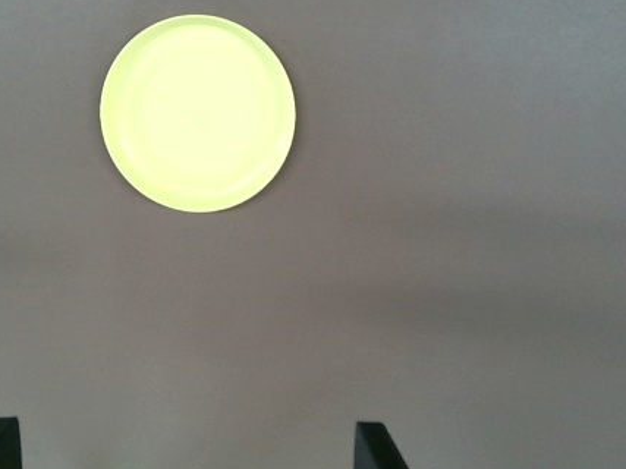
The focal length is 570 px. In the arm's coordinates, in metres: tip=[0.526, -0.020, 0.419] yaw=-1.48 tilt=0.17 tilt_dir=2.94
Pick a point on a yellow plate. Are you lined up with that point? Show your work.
Yellow plate: pixel (195, 101)
Going straight down, the gripper lands at: (235, 174)
Gap right in the image: about -0.038 m
Gap up in the image: about 0.071 m
Image right, in the arm's axes = (cos(yaw), sin(yaw)) = (cos(-1.48), sin(-1.48)) = (0.091, -0.996)
Image up, in the arm's axes = (-sin(yaw), cos(yaw)) = (0.996, 0.091)
Move = gap right * image right + gap up * image up = -0.038 * (0.091, -0.996) + 0.071 * (0.996, 0.091) = (0.067, 0.044) m
Goal = tip + move = (0.526, -0.020) + (0.067, 0.044) = (0.593, 0.024) m
Length of the move = sqrt(0.067^2 + 0.044^2) = 0.080 m
Lined up (within 0.02 m)? 0.080 >= 0.02, so no
